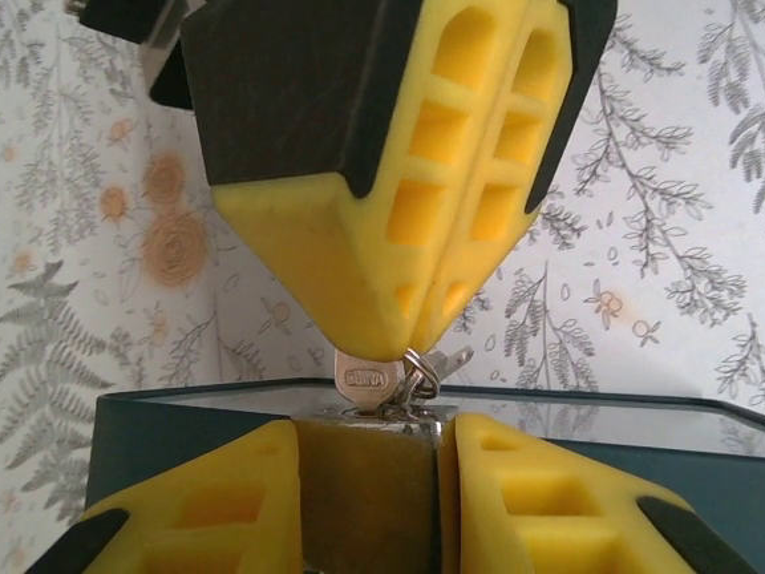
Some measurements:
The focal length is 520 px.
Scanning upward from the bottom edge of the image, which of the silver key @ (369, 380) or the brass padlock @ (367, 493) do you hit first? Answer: the brass padlock
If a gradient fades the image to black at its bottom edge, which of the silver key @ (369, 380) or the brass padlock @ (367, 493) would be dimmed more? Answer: the brass padlock
